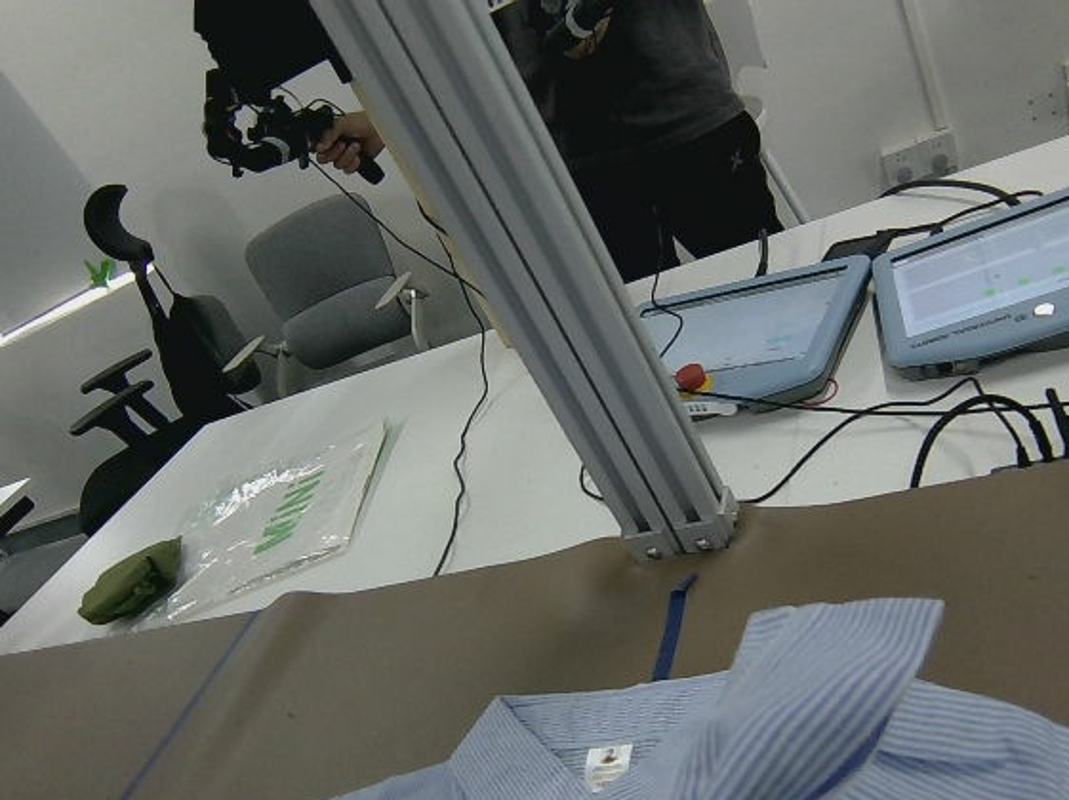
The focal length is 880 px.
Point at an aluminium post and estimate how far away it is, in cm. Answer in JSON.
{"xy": [534, 288], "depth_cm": 43.7}
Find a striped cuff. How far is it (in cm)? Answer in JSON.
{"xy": [801, 745], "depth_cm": 18.5}
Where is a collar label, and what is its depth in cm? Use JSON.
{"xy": [605, 764], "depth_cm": 43.6}
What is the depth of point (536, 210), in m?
0.412
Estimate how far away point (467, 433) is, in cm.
109.2
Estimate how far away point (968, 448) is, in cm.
66.0
